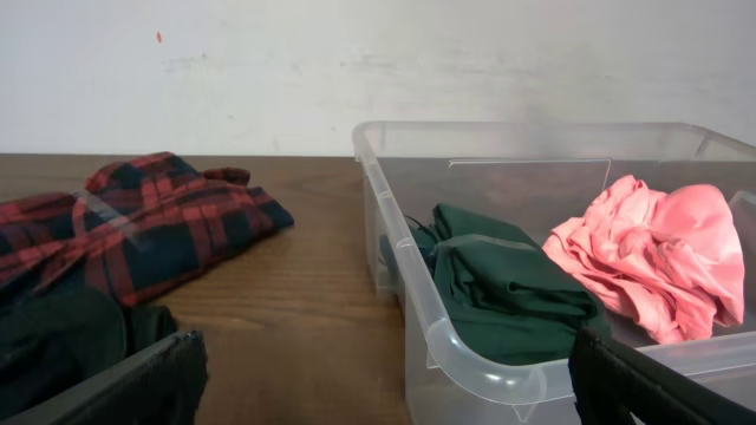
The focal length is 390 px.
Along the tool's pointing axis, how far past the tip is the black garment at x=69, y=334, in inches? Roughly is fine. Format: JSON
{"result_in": 4}
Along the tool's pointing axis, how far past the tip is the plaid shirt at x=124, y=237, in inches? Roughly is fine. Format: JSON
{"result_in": 8}
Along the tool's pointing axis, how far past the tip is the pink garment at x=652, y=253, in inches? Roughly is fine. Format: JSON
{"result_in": 8}
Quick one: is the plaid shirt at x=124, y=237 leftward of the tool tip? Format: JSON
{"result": true}
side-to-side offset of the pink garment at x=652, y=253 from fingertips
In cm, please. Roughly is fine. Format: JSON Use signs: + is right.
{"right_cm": 23}
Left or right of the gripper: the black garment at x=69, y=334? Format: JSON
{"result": "left"}
